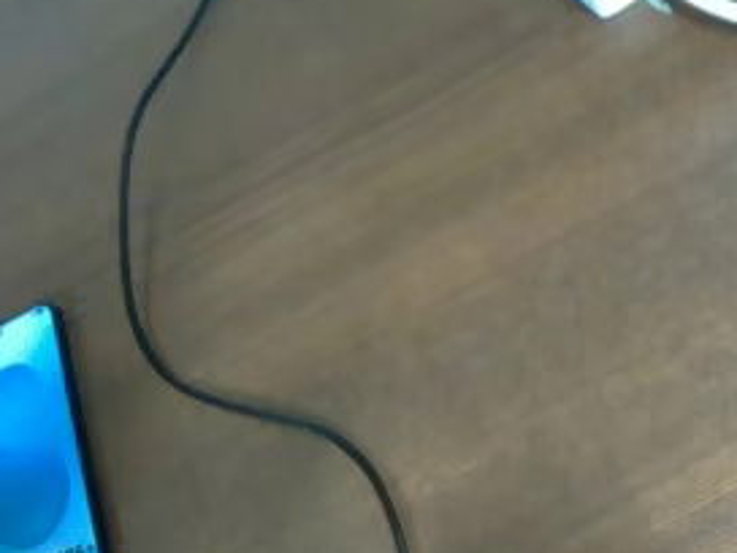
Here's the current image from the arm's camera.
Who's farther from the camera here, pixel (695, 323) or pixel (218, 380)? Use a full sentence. Of the pair pixel (695, 323) and pixel (218, 380), the one farther out is pixel (218, 380).
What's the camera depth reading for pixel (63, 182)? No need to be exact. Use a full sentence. The distance between the lens and pixel (63, 182) is 564 mm.
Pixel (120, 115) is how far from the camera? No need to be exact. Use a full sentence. The depth of pixel (120, 115) is 563 mm.
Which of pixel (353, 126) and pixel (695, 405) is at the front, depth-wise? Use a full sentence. For pixel (353, 126) versus pixel (695, 405), closer to the camera is pixel (695, 405).
